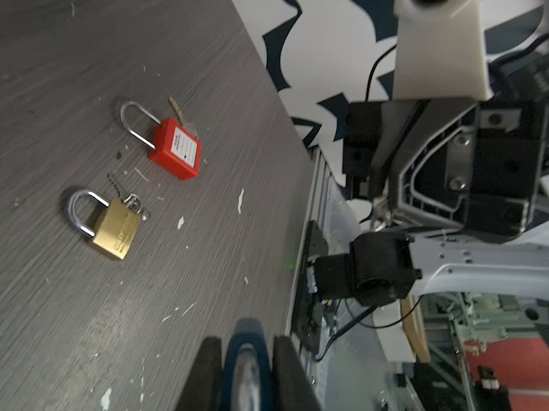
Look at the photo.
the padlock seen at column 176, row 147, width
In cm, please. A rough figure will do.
3 centimeters.
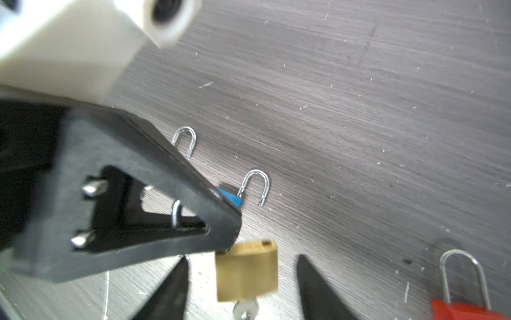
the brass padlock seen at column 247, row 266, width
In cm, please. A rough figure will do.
3 centimeters.
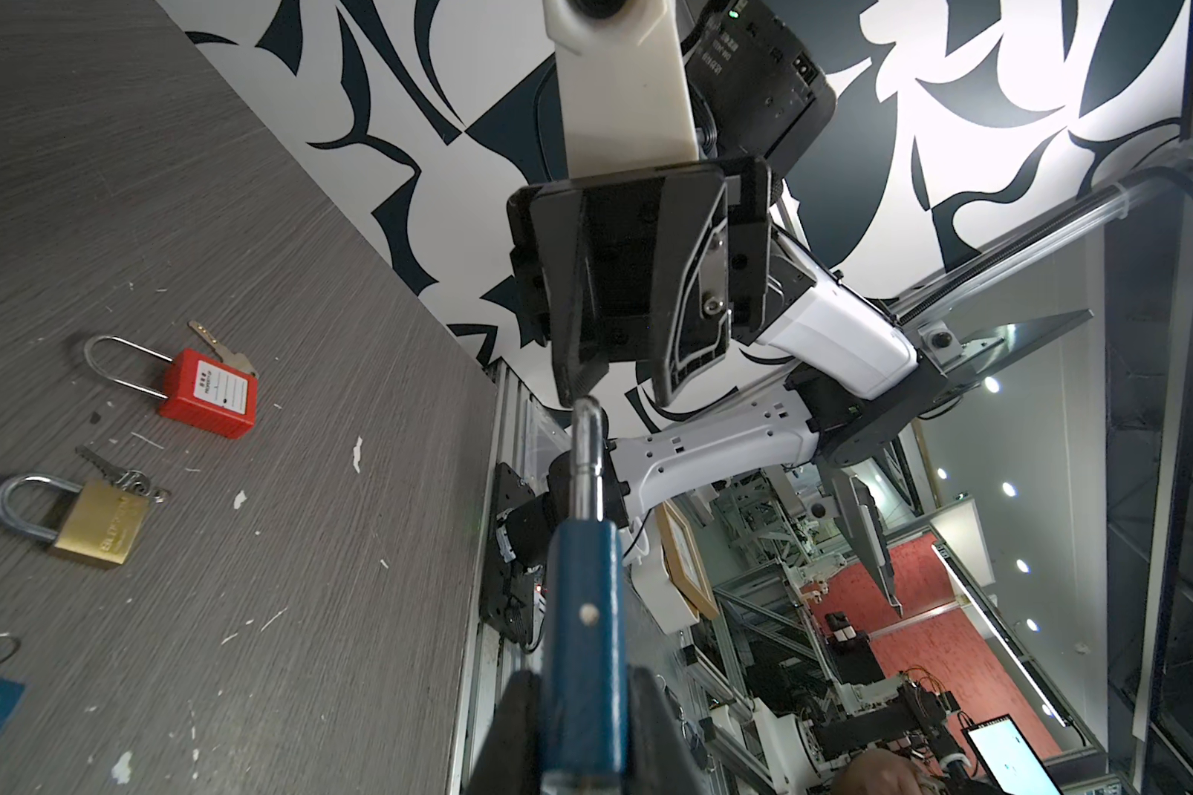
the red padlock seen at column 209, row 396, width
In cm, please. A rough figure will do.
3 centimeters.
